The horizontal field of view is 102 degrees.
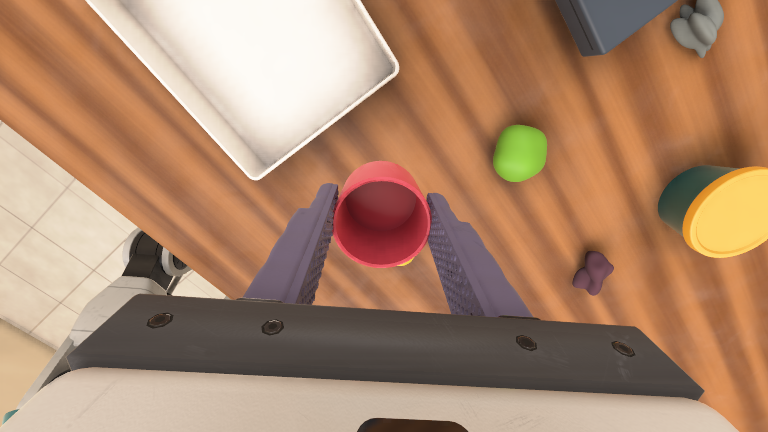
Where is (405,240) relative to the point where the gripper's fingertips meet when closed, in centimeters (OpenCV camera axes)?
(1.6, 2.4, 0.4)

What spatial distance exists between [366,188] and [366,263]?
5.6 centimetres

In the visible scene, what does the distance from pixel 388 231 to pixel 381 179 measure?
6.9 centimetres

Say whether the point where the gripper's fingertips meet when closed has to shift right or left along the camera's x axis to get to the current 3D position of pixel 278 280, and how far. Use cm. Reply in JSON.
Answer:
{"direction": "left", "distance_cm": 3.3}

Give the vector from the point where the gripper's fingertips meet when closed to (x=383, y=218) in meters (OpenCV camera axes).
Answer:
(0.001, 0.009, 0.024)

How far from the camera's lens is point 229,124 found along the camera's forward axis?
0.293 m

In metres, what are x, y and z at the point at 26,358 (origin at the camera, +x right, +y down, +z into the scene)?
(-1.583, 0.631, 1.377)

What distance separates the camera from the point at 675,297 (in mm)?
399

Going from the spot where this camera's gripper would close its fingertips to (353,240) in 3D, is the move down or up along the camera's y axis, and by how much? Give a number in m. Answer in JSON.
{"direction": "down", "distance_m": 0.024}

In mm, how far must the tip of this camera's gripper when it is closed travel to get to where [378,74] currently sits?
142

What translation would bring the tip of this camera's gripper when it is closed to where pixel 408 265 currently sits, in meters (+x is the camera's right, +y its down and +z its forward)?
(0.031, 0.066, 0.161)

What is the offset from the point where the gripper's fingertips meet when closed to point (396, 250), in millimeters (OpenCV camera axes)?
(10, 30, 0)

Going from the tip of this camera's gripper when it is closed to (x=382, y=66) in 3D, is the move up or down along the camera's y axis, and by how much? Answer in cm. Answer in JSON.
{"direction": "up", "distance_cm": 12.7}

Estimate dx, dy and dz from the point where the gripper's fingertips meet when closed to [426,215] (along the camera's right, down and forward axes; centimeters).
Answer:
(2.7, 0.7, -2.1)

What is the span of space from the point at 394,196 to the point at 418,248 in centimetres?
4.9

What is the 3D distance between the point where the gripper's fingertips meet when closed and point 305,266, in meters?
0.103

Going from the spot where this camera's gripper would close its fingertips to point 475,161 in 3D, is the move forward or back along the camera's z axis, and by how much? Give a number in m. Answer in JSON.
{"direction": "forward", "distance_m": 0.112}

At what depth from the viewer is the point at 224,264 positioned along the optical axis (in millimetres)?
363

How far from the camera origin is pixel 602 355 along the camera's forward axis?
7.2 centimetres

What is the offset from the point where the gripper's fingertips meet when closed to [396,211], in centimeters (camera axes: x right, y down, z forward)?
(1.1, 0.4, 2.2)
